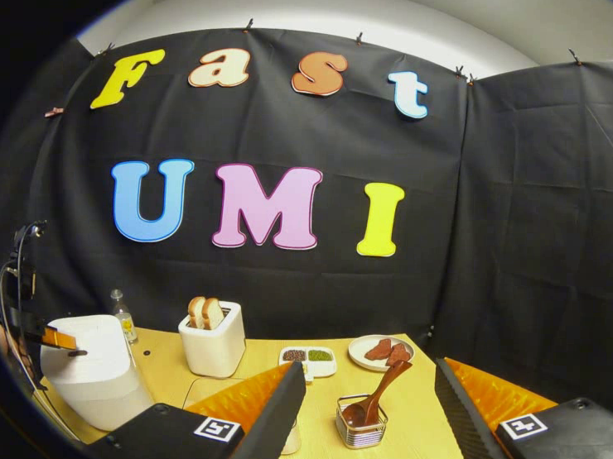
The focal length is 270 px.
Tell me the distance from the camera to the spot at pixel x=495, y=220. Report lengths in cm. 88.0cm
closer to camera: the wooden spoon at x=380, y=393 or the chopstick holder at x=361, y=432? the chopstick holder
Tell me if the spot at pixel x=320, y=95 is beyond 150cm from the camera. no
Can you tell if the spot at pixel x=172, y=394 is more than 34cm away from the camera? yes
what is distance of the spot at pixel x=218, y=373 to the camera
Report lengths in cm. 55.1cm
Are the camera and the spot at pixel x=382, y=214 separated by more than 200cm? no
What depth does the camera see the spot at pixel x=571, y=353 at in cm? 44.6cm
Kindly provide the distance between the spot at pixel x=382, y=214 and the chopstick holder at x=361, y=432. Report lengths in cm. 84.1cm
